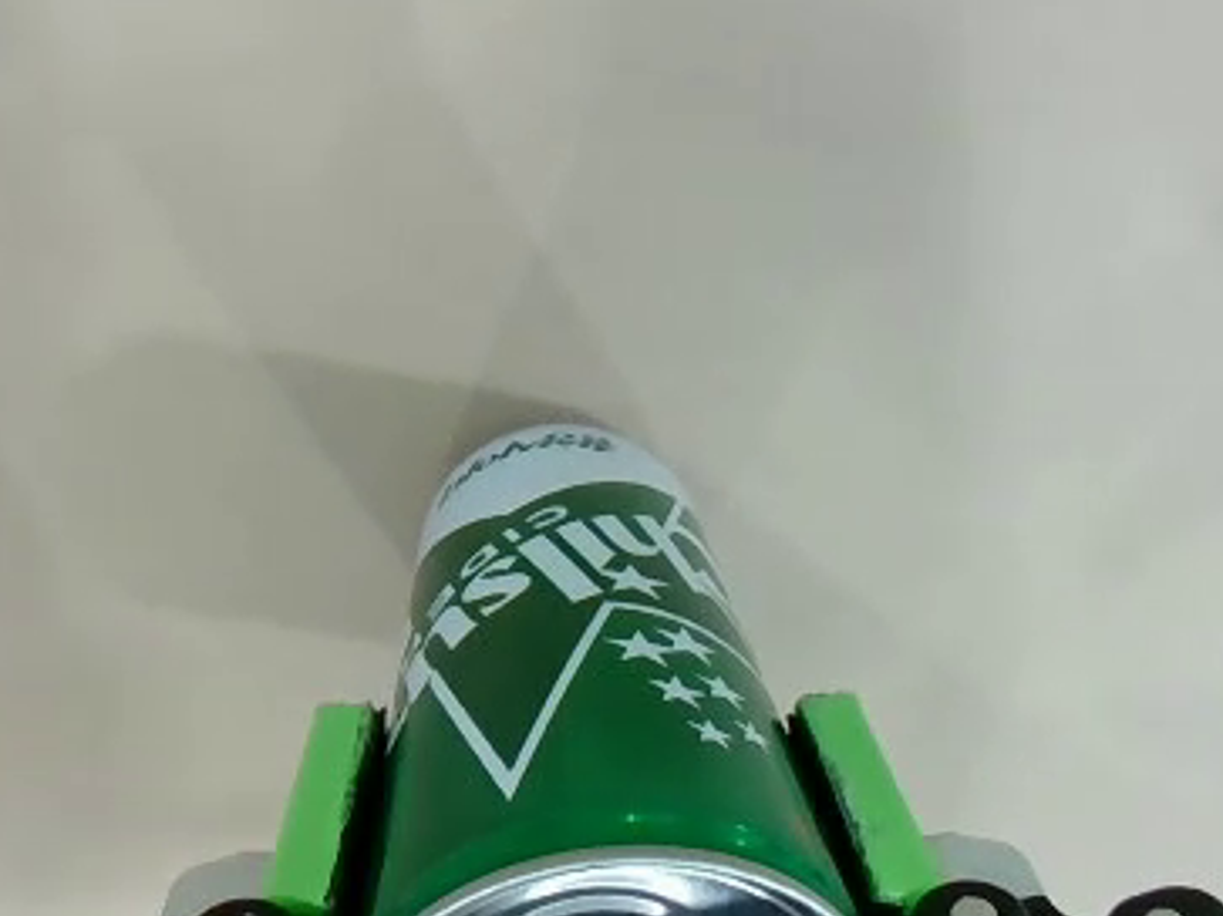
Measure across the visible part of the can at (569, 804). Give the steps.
Physical size ≈ 4.4 cm
Opposite edges: (384, 795), (812, 817)
Size in the image = √((812 − 384)² + (817 − 795)²) = 429 px
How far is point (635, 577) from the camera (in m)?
0.150
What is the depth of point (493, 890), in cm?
10.0
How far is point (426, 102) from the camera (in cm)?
20.6
